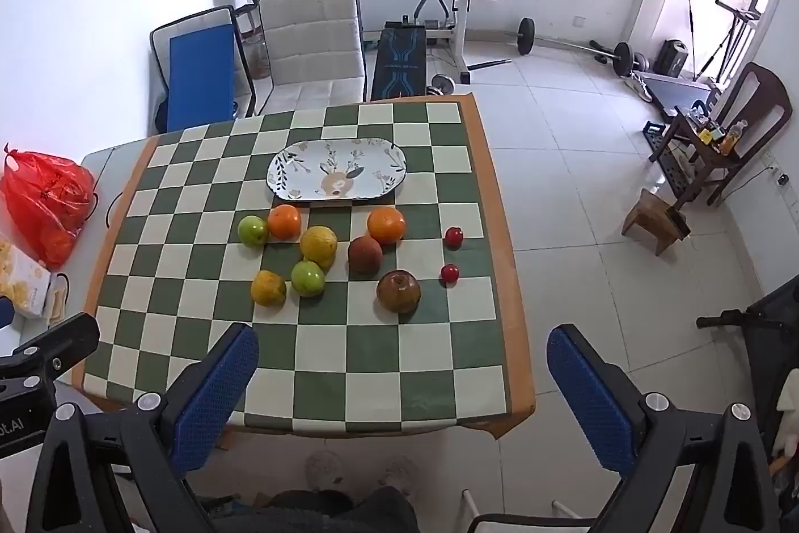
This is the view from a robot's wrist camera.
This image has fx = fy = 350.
Would the brown fruit @ (396, 290) slide through a gap that the oval floral plate @ (342, 167) only barely fits through?
a: no b: yes
b
When grasped by the same hand, would the brown fruit @ (396, 290) stick out further from the fingers than the oval floral plate @ (342, 167)?
a: yes b: no
b
